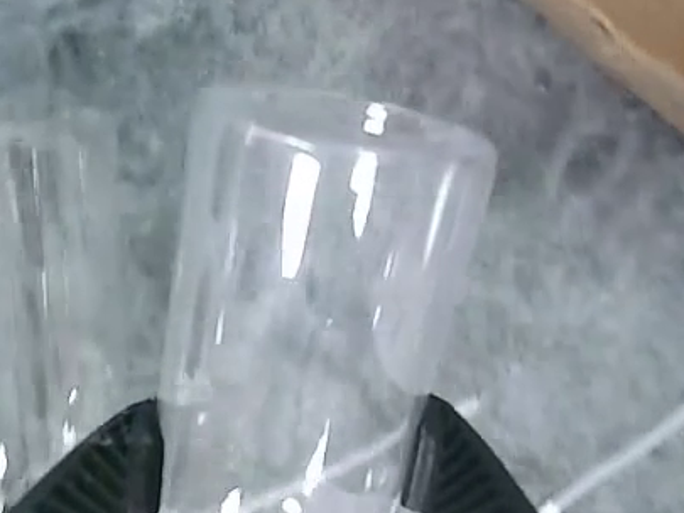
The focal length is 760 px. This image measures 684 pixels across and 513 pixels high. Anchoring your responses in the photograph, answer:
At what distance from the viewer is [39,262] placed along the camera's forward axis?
0.644 ft

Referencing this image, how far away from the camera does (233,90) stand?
18.7 centimetres

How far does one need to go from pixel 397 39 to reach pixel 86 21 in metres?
0.074

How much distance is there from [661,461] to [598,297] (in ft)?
0.179

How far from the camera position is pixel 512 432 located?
215mm

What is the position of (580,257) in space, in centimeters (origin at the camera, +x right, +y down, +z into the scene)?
(6.2, 0.0, 20.3)

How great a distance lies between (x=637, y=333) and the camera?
0.209m

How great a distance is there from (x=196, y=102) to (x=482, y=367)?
0.103 meters

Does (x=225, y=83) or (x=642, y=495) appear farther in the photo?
(x=642, y=495)

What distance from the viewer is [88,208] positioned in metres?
0.193

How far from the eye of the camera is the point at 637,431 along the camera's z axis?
21.7 centimetres

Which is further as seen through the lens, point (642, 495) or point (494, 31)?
point (642, 495)

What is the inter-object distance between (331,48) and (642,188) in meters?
0.086

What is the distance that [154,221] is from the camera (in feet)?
0.640

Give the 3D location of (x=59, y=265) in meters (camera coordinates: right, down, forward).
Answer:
(-0.074, 0.002, 0.197)

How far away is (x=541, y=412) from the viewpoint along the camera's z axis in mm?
214
